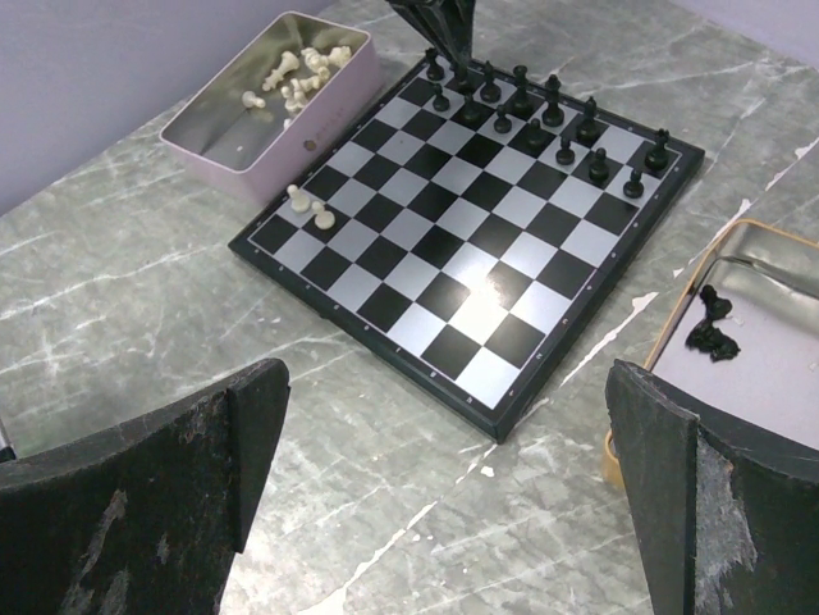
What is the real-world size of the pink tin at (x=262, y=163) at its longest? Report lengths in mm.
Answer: Approx. 206 mm
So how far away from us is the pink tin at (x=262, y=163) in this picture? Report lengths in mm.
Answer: Approx. 463 mm
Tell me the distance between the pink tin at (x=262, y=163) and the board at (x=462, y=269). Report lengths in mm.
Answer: Approx. 196 mm
